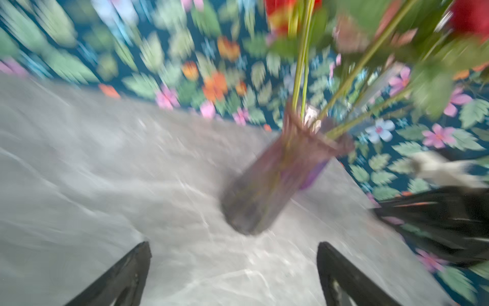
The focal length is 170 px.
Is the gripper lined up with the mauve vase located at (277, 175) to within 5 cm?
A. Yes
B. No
B
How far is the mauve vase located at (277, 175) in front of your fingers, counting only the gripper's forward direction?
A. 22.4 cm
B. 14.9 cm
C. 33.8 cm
B
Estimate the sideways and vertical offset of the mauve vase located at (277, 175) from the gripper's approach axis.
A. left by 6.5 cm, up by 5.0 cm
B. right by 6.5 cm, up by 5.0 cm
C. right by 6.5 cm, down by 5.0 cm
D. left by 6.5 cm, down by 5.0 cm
C
